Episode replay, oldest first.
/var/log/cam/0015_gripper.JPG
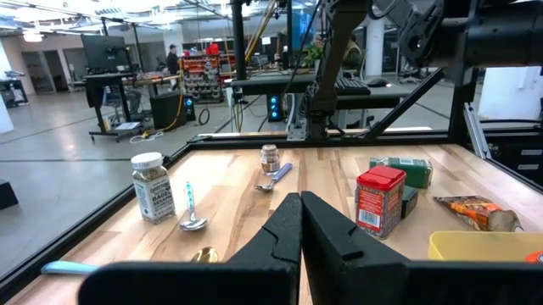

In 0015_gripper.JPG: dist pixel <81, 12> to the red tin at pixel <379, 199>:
5.9 meters
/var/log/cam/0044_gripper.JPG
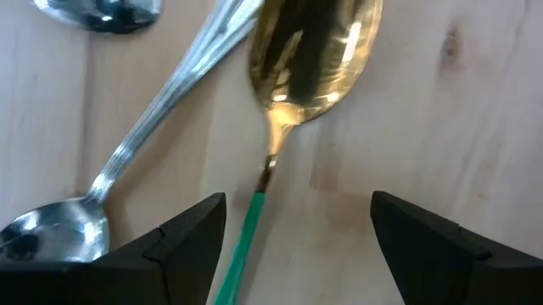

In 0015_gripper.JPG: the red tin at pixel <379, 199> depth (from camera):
0.4 meters
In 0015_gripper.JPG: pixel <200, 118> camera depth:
4.8 meters
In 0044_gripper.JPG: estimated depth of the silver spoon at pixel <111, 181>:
0.1 meters
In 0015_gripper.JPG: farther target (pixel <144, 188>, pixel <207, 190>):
pixel <207, 190>
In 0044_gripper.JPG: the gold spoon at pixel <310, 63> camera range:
0.1 meters
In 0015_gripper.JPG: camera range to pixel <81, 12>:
4.5 meters
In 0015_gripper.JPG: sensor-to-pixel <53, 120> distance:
5.1 meters
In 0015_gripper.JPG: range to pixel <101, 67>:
3.8 meters
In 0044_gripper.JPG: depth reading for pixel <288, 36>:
0.1 meters
